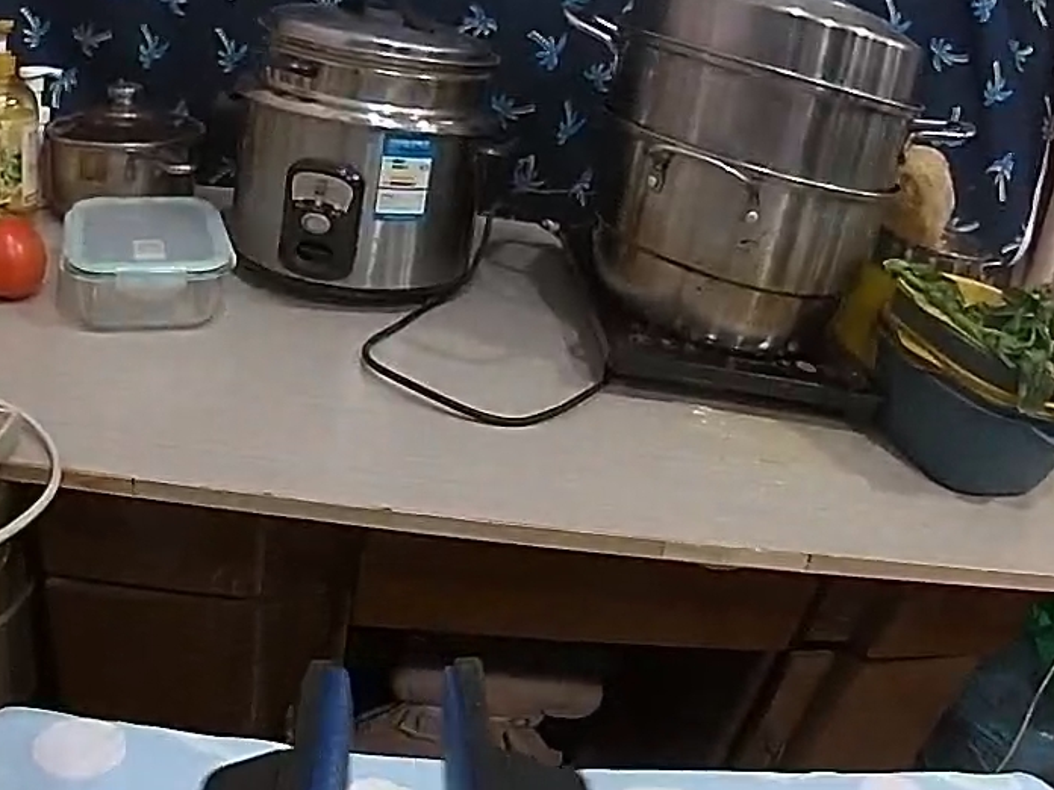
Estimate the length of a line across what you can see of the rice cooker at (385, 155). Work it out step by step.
Real size ~ 24.6 cm
Endpoints: (241, 138), (498, 169)
Size in pixels = sqrt((498 - 241)**2 + (169 - 138)**2) = 259 px
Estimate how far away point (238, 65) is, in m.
1.051
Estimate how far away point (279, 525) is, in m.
0.767
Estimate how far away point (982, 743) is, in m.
0.945
